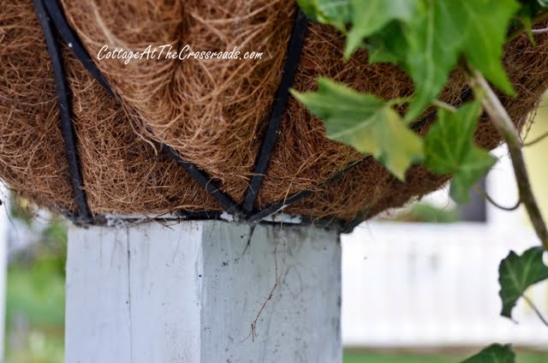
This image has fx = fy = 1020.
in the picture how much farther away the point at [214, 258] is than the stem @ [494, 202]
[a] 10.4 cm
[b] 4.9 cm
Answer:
[a]
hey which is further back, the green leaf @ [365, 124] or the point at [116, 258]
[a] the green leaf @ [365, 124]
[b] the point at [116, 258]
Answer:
[b]
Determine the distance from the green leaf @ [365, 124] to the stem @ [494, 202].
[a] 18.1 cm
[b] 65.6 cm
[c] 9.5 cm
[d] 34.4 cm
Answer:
[c]
